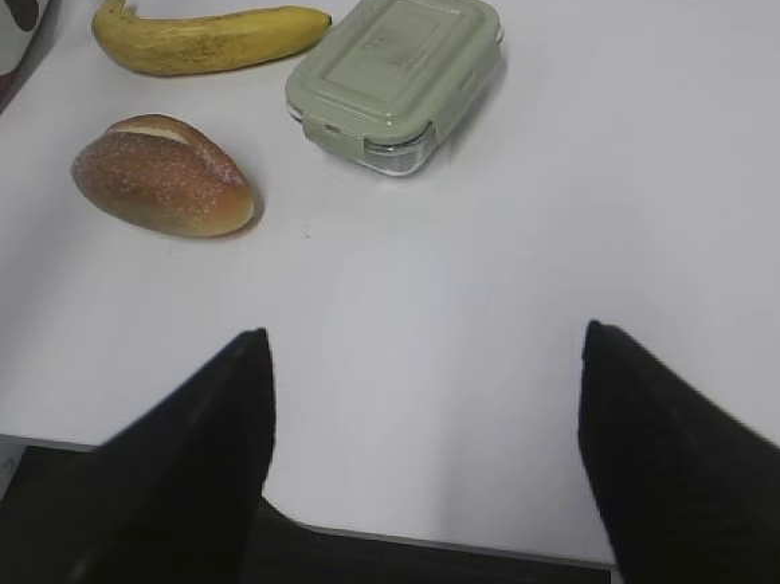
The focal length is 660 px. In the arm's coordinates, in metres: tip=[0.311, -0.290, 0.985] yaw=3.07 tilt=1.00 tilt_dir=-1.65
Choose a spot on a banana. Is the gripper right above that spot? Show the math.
Banana: pixel (212, 43)
Going straight down, the gripper lands at: (410, 548)
Offset right in the picture ~ -0.143 m
Offset up in the picture ~ 0.333 m
Picture right, in the arm's axes = (cos(yaw), sin(yaw)) = (cos(3.07), sin(3.07)) = (-0.997, 0.072)
Picture up, in the arm's axes = (-sin(yaw), cos(yaw)) = (-0.072, -0.997)
Move = offset right * picture right + offset up * picture up = -0.143 * (-0.997, 0.072) + 0.333 * (-0.072, -0.997) = (0.119, -0.342) m
New position = tip + move = (0.311, -0.290) + (0.119, -0.342) = (0.430, -0.632) m
Length of the move = sqrt(0.119**2 + (-0.342)**2) = 0.362 m
Lined up (within 0.02 m)? 0.362 >= 0.02, so no
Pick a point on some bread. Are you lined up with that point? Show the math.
Bread: pixel (153, 173)
Going straight down, the gripper lands at: (410, 548)
Offset right in the picture ~ -0.145 m
Offset up in the picture ~ 0.188 m
Picture right, in the arm's axes = (cos(yaw), sin(yaw)) = (cos(3.07), sin(3.07)) = (-0.997, 0.072)
Picture up, in the arm's axes = (-sin(yaw), cos(yaw)) = (-0.072, -0.997)
Move = offset right * picture right + offset up * picture up = -0.145 * (-0.997, 0.072) + 0.188 * (-0.072, -0.997) = (0.131, -0.198) m
New position = tip + move = (0.311, -0.290) + (0.131, -0.198) = (0.442, -0.488) m
Length of the move = sqrt(0.131**2 + (-0.198)**2) = 0.237 m
Lined up (within 0.02 m)? 0.237 >= 0.02, so no
